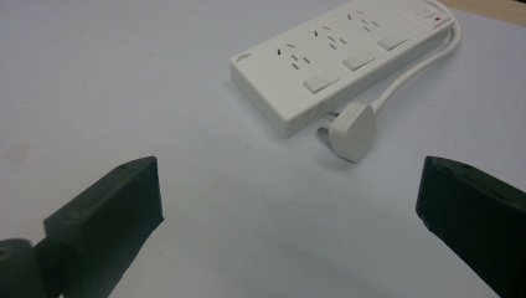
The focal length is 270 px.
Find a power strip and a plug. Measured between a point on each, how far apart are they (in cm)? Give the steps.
Power strip: pixel (302, 72), depth ≈ 23.1 cm
Plug: pixel (351, 130), depth ≈ 19.0 cm
Gap in the image plane ≈ 6.0 cm
Depth gap = 23.1 - 19.0 = 4.1 cm
Straight-line distance = √(gap in the image plane² + depth gap²) = √(6.0² + 4.1²) = 7.3 cm
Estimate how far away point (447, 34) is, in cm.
27.2
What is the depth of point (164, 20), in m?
0.31
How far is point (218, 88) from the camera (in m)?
0.26
